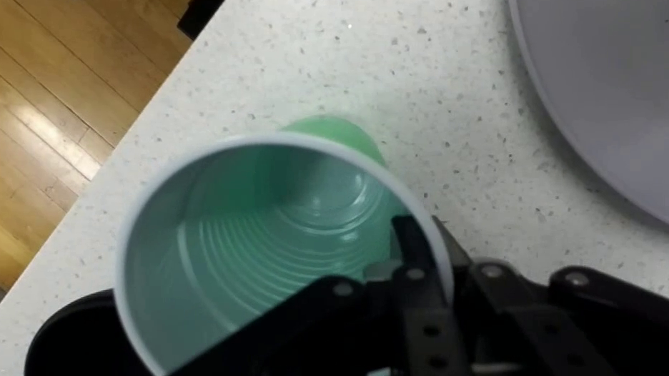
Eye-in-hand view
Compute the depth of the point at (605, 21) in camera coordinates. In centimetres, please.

20.9 cm

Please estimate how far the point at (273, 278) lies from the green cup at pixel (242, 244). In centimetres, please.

1.9 cm

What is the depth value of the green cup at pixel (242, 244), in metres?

0.215 m

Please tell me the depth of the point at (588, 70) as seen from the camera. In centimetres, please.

21.3 cm

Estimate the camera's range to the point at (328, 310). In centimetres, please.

11.0 cm

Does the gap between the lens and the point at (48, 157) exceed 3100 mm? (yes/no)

No

